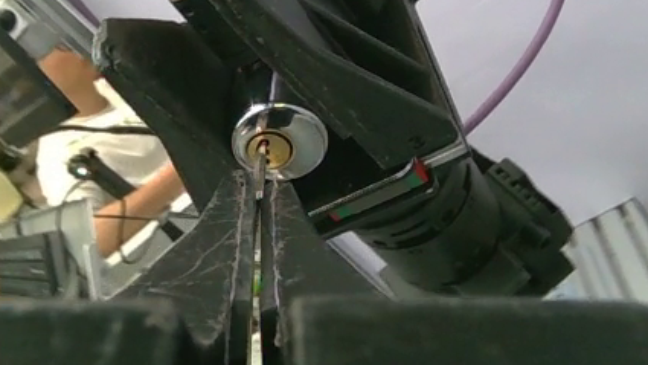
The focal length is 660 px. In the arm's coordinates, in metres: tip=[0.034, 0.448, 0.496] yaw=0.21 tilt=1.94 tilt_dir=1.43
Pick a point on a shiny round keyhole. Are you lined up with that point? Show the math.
Shiny round keyhole: pixel (279, 141)
Where the gripper would land if it went straight down: (259, 191)
Error right in the picture ~ 0.008 m
Error up in the picture ~ 0.013 m
Picture right, in the arm's axes = (cos(yaw), sin(yaw)) = (cos(0.21), sin(0.21)) = (0.978, 0.208)
Picture up, in the arm's axes = (-sin(yaw), cos(yaw)) = (-0.208, 0.978)
Move = error right * picture right + error up * picture up = 0.008 * (0.978, 0.208) + 0.013 * (-0.208, 0.978) = (0.005, 0.014) m
Target = tip + move = (0.034, 0.448) + (0.005, 0.014) = (0.039, 0.462) m
Length of the move = sqrt(0.005**2 + 0.014**2) = 0.015 m
Lined up (within 0.02 m)? 0.015 < 0.02, so yes
